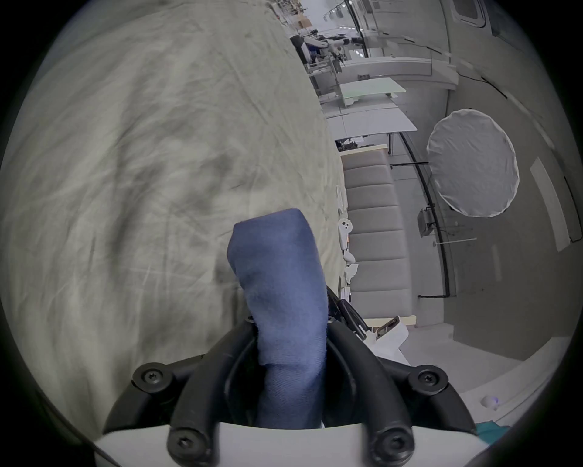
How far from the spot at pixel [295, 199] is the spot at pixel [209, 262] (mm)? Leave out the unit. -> 193
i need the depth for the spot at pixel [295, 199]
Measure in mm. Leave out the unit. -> 281
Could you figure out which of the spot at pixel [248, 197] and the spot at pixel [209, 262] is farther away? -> spot at pixel [248, 197]
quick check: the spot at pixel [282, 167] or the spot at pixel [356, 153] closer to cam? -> spot at pixel [282, 167]
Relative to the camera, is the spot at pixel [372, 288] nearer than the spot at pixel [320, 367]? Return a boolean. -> false
